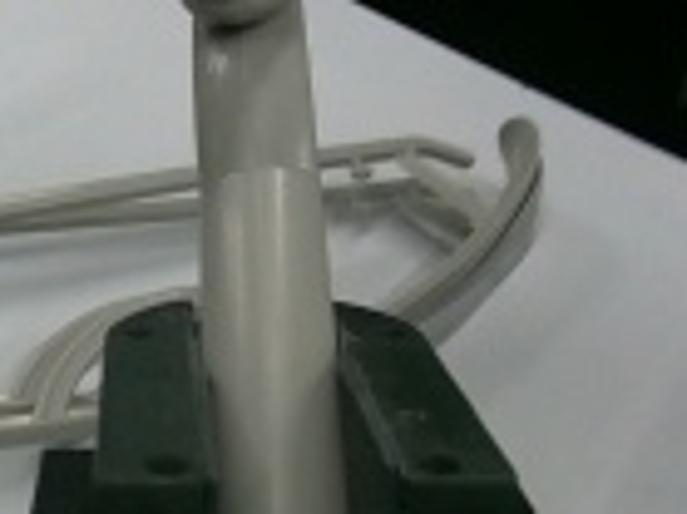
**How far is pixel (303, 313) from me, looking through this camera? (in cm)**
10.2 centimeters

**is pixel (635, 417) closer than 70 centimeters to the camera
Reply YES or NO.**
YES

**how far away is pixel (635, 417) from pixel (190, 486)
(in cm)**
37.5 centimeters

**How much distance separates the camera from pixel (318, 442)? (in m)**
0.094 meters

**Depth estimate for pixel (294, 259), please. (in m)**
0.107 meters

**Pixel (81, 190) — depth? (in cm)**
38.8 centimeters

